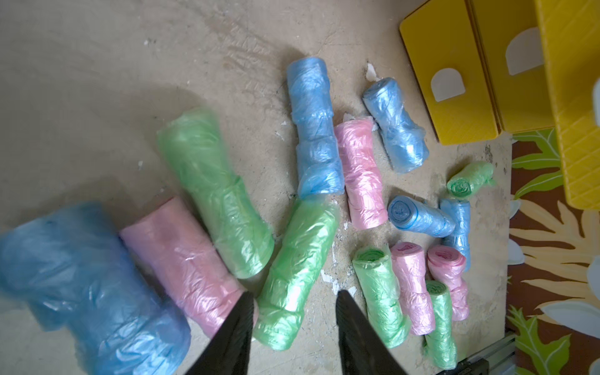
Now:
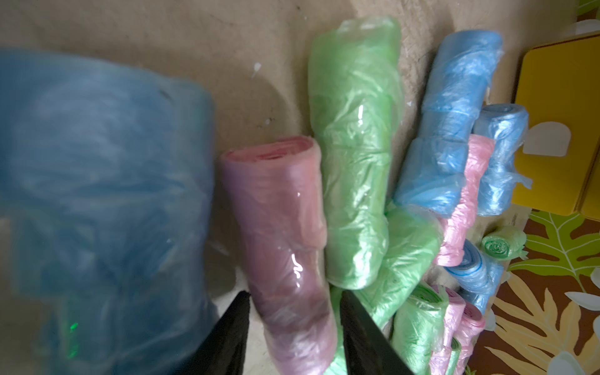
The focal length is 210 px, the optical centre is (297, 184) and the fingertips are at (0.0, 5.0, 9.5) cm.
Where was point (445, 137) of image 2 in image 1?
[309, 139]
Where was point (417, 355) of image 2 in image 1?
[384, 308]
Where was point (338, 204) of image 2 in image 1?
[212, 225]
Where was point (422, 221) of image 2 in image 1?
[312, 204]
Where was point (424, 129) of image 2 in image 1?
[299, 136]
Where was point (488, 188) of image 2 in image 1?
[401, 148]
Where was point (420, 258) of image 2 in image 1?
[313, 232]
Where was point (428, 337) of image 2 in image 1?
[384, 290]
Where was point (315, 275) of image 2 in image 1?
[213, 270]
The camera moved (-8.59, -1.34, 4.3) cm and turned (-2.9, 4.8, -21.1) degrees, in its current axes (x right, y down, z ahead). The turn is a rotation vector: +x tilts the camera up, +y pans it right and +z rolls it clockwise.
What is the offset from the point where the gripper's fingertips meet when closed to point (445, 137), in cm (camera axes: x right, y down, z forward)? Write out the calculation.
In image 1: (309, 139)
Lens distortion: small
Corrected for the turn = (309, 139) rotated by (2.9, -4.8, 21.1) degrees = (309, 132)
Shift in x = 309 - 445 = -136 px
Pixels from centre = 309 - 297 = 12 px
Depth = (focal length · move right - pixels from centre · move ahead) / shift = (210 · (-8.59) - 12 · 4.3) / (-136) = (-1803.9 - 51.6) / (-136) = -1855.5 / (-136) = 13.6 cm
Right of the camera ≈ 9.6 cm
Down from the camera ≈ -2.8 cm
From the fingertips = (right, down, depth) - fingertips = (9.6, -2.8, 13.6) - (0.0, 5.0, 9.5) = (9.6, -7.8, 4.1) cm
Would closing now pinch that exact spot? no
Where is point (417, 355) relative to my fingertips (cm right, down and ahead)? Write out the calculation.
In image 1: (384, 308)
Lens distortion: small
Corrected for the turn = (384, 308) rotated by (2.9, -4.8, 21.1) degrees = (317, 310)
Shift in x = 317 - 417 = -100 px
Pixels from centre = 317 - 297 = 20 px
Depth = (focal length · move right - pixels from centre · move ahead) / shift = (210 · (-8.59) - 20 · 4.3) / (-100) = (-1803.9 - 86) / (-100) = -1889.9 / (-100) = 18.9 cm
Right of the camera ≈ 10.8 cm
Down from the camera ≈ 14.5 cm
From the fingertips = (right, down, depth) - fingertips = (10.8, 14.5, 18.9) - (0.0, 5.0, 9.5) = (10.8, 9.5, 9.4) cm
Would closing now pinch that exact spot? no
